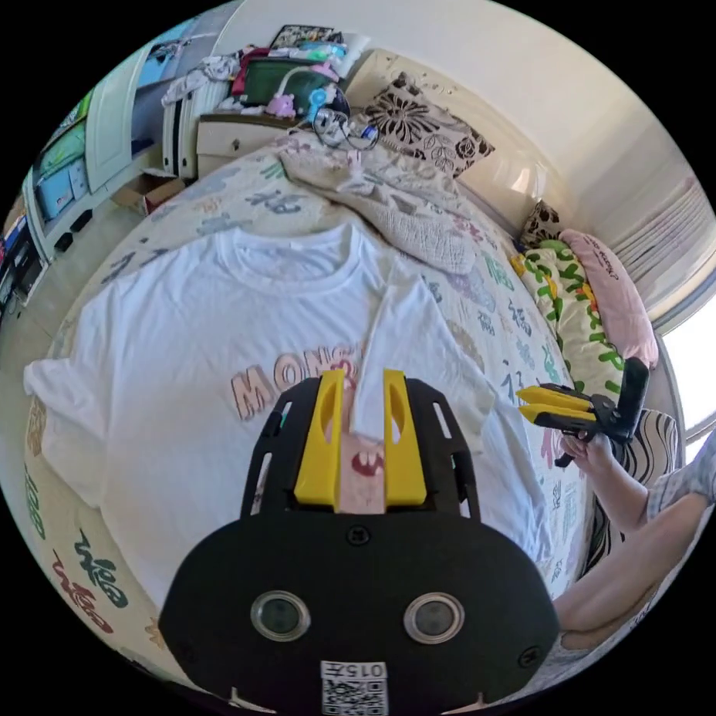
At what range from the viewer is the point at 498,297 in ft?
1.604

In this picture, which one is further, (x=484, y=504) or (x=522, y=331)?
(x=522, y=331)

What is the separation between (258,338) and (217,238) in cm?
16.7

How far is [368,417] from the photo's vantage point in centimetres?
21.8

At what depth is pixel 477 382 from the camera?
303mm

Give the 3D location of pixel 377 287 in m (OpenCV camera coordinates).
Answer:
(0.028, -0.102, 0.303)

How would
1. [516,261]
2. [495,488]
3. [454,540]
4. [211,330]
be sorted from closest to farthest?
[454,540]
[211,330]
[495,488]
[516,261]

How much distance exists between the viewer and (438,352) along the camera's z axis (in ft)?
0.961

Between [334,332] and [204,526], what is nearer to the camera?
[204,526]

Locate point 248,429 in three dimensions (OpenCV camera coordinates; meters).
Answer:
(-0.097, 0.062, 0.170)

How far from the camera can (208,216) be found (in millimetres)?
257

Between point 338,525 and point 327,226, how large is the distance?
0.392 metres

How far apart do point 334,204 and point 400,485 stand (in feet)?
1.552

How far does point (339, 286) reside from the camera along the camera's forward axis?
27.1 centimetres

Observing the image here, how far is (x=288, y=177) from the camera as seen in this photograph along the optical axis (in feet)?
1.243

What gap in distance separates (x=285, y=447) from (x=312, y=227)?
0.358 metres

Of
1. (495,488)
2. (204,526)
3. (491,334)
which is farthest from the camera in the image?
(491,334)

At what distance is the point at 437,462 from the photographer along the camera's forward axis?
0.223 feet

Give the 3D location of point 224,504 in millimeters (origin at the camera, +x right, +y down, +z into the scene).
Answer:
(-114, 122, 137)

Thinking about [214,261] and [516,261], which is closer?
[214,261]

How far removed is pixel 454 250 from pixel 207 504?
552 millimetres

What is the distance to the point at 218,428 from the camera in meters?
0.161

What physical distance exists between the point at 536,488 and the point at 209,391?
496mm
